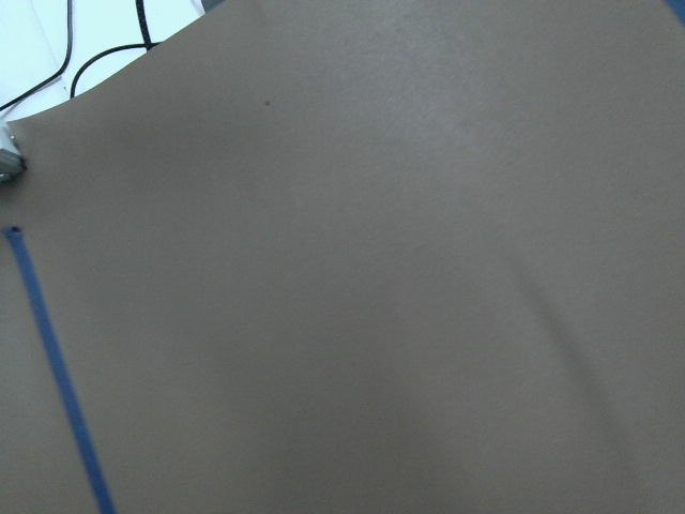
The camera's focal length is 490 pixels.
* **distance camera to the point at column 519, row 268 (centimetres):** 25.4
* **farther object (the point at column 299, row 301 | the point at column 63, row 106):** point at column 63, row 106
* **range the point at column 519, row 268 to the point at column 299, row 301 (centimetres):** 11.8
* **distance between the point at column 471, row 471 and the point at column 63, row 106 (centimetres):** 33.3
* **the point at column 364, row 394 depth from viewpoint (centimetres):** 25.8
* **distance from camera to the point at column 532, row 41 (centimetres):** 27.0
